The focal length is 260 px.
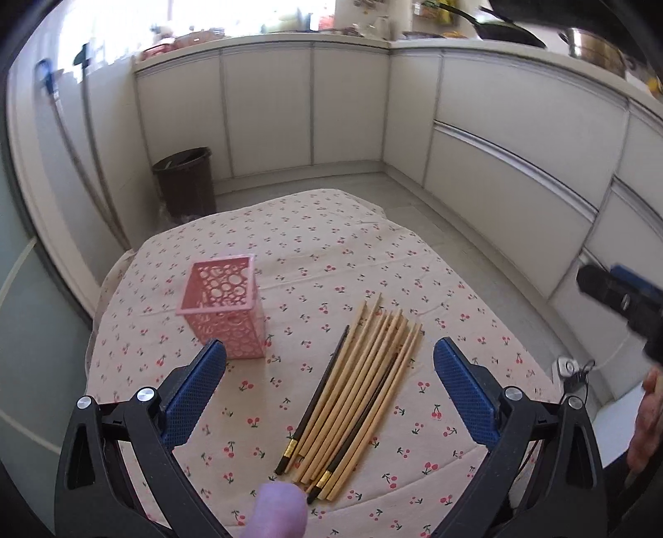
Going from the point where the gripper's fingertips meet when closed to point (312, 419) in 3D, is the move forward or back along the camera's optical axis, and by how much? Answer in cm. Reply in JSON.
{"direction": "forward", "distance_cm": 10.0}

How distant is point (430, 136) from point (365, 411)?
1.056m

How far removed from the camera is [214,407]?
233 mm

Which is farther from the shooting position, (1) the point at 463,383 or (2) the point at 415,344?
(2) the point at 415,344

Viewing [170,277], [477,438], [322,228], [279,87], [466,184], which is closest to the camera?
[477,438]

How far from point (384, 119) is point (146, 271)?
1.281 meters

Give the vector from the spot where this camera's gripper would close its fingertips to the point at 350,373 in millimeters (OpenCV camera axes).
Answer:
(22, 83, 143)

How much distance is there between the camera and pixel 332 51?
2.782 feet

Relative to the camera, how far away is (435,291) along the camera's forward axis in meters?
0.370

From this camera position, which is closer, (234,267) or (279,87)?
(234,267)

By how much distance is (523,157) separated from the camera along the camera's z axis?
21.46 inches

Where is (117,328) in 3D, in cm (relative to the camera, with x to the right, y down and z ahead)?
(-34.1, 9.3, 29.2)

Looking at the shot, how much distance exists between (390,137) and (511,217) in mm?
794

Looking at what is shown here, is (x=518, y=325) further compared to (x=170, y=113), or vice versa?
(x=170, y=113)

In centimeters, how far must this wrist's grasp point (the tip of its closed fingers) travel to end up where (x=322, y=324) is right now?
19.8

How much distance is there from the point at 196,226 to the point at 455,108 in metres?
0.936

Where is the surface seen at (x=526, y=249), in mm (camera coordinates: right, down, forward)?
(616, -67, 635)

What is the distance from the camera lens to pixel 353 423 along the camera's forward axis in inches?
8.95

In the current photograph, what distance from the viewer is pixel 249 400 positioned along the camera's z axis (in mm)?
244

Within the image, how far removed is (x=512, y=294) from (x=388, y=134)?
0.992 m

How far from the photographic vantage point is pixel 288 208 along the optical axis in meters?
0.532

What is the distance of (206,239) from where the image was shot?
0.449 metres

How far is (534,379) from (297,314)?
1.139 feet

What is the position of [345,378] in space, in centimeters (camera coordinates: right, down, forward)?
(1.6, 12.0, 26.6)

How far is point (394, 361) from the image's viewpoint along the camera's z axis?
0.925 ft

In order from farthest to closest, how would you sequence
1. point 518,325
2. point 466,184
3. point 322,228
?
point 466,184
point 518,325
point 322,228

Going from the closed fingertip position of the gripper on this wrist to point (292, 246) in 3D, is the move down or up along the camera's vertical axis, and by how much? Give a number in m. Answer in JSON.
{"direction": "up", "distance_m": 0.077}
